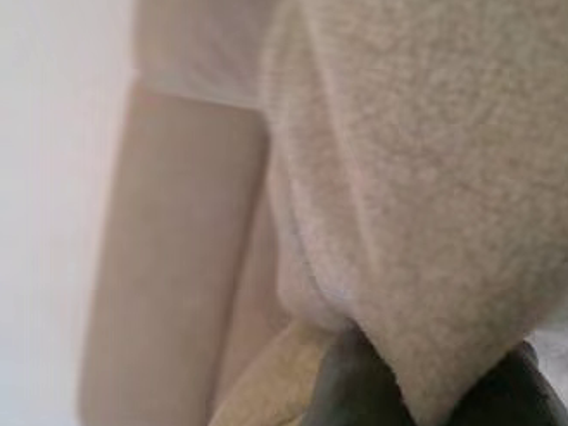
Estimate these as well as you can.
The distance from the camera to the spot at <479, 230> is 6.1 centimetres.
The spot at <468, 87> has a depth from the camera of 6.1 centimetres.
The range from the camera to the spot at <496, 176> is 6.1 centimetres.
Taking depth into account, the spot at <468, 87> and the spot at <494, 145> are 0.6 centimetres apart.
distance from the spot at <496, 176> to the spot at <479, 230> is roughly 0.5 centimetres
